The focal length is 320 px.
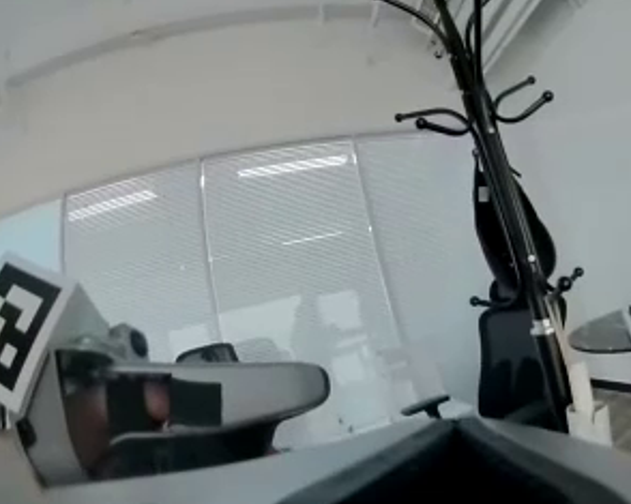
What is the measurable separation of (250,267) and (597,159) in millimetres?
2318

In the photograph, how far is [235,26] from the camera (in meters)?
2.531

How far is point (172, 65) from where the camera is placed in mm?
2495

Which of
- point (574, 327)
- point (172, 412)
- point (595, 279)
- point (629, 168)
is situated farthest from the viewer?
point (574, 327)

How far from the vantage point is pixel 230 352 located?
1.571 metres

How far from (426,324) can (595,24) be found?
7.379ft

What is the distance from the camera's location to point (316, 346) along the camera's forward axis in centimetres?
204.1

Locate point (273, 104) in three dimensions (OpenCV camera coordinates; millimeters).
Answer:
(-348, -1059, 2371)

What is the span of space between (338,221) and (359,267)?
0.330m

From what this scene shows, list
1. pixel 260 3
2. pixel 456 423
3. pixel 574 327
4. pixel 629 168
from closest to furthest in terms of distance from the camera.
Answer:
pixel 456 423
pixel 629 168
pixel 574 327
pixel 260 3

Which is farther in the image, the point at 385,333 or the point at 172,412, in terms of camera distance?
the point at 385,333

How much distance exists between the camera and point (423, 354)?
197.2cm

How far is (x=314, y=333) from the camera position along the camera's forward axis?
2.057m

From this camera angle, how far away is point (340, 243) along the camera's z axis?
7.060 ft

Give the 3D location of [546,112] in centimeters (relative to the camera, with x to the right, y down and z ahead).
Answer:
(157.6, -106.5, 181.8)

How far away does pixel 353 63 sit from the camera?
2.411m

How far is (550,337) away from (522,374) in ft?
3.103

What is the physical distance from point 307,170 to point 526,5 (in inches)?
71.69

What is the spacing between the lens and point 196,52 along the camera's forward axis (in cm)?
250.3

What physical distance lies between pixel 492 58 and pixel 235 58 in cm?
197.4

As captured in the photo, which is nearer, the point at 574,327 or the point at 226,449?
the point at 226,449

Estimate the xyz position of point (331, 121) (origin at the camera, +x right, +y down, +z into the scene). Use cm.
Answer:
(7.7, -94.0, 232.1)
